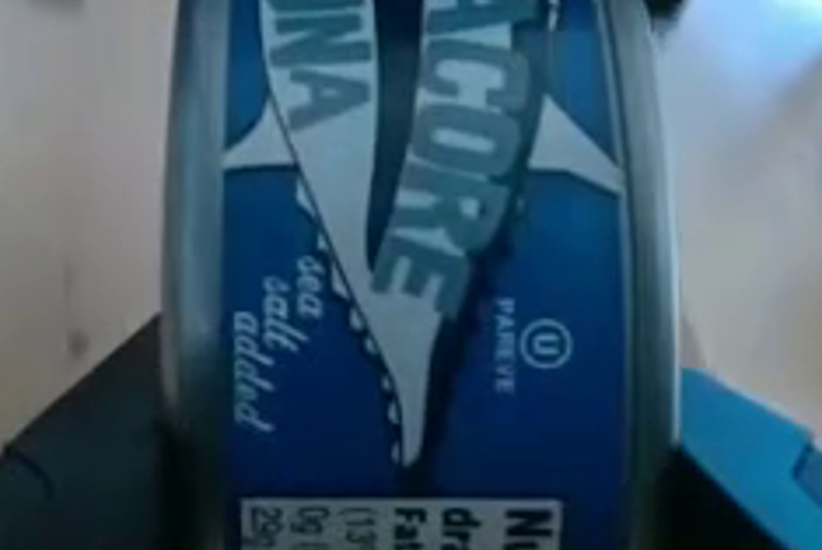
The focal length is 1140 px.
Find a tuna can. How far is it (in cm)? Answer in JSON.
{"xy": [421, 457], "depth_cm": 7.5}
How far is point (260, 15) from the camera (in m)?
0.08
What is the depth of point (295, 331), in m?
0.07
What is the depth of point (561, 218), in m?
0.07
